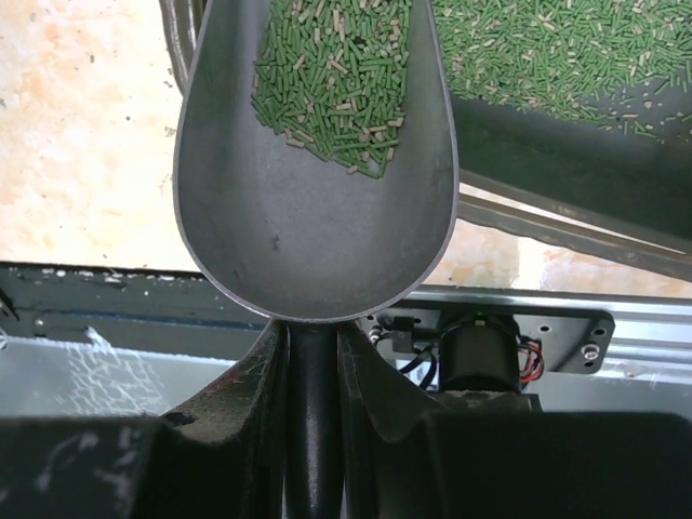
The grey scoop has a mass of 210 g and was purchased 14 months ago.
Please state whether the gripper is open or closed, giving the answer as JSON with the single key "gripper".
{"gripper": "closed"}
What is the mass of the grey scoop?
The grey scoop has a mass of 210 g.
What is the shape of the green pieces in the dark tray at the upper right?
The green pieces are shaped like small, thin rods.
Has the grey scoop at pixel [317, 205] got more than 300 mm of space between it and the camera? Answer yes or no.
no
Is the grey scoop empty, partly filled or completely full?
The grey scoop is partly filled.
